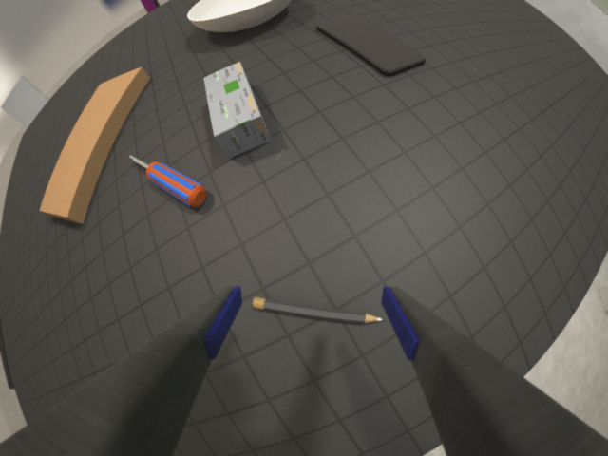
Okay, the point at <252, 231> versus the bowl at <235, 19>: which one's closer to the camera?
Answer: The point at <252, 231>.
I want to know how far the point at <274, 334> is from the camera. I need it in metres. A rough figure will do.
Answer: 0.17 m.
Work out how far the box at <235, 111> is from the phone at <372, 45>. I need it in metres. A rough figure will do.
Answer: 0.20 m.
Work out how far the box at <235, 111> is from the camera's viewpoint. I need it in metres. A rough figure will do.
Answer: 0.19 m.
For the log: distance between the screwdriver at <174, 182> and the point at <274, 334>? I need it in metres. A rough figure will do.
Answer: 0.16 m.
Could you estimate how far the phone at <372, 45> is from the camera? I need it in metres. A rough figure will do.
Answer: 0.24 m.
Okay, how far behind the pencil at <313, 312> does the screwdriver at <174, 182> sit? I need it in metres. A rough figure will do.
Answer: 0.03 m.
